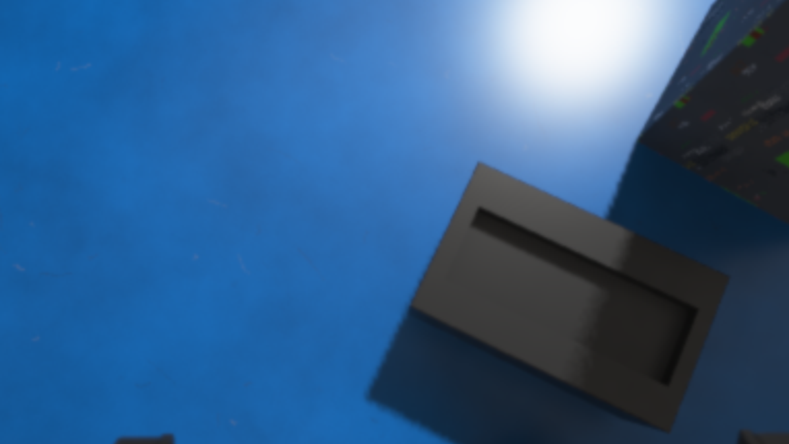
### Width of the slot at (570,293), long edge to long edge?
approx. 1.2 in

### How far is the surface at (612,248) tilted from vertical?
approx. 90 deg

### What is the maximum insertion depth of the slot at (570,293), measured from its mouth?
approx. 0.4 in

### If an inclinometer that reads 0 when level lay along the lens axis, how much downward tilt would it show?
approx. 79 deg

